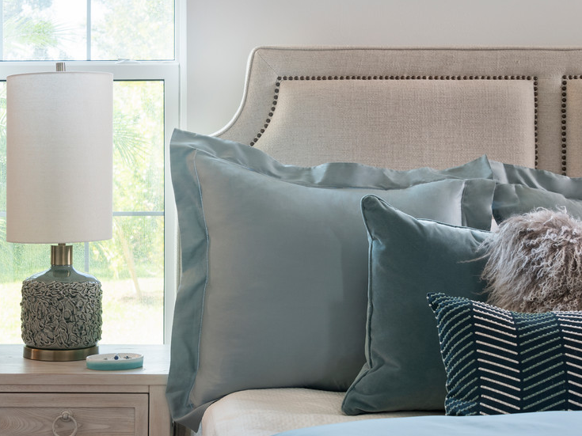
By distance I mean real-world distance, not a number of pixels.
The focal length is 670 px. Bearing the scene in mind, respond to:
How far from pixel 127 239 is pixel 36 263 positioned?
0.30 meters

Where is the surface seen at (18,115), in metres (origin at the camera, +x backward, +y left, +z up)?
(-1.61, 0.67, 0.25)

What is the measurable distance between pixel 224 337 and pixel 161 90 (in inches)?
37.7

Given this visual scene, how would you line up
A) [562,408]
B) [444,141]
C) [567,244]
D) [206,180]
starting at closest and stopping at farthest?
[562,408]
[567,244]
[206,180]
[444,141]

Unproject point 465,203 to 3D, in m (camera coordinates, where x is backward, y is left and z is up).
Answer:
(-1.58, -0.41, 0.03)

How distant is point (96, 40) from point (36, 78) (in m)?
0.52

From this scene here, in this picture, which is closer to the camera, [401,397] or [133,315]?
[401,397]

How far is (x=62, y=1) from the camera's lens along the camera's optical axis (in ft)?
6.78

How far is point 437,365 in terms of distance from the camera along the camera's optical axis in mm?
1239

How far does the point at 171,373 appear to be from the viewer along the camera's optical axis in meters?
1.53

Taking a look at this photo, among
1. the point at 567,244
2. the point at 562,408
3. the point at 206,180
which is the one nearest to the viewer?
the point at 562,408

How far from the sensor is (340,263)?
143 centimetres

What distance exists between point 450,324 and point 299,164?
88 cm

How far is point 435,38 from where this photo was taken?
81.6 inches

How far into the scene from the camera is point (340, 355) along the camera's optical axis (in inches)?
55.1

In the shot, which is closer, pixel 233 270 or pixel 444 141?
pixel 233 270

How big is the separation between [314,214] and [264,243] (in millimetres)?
129

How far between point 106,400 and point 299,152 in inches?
32.5

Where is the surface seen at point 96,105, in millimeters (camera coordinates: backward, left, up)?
(-1641, 485, 280)

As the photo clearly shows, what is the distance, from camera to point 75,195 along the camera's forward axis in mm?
1610

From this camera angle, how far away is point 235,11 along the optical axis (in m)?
2.03

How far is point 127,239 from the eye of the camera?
6.86ft

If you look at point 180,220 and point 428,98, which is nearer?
point 180,220
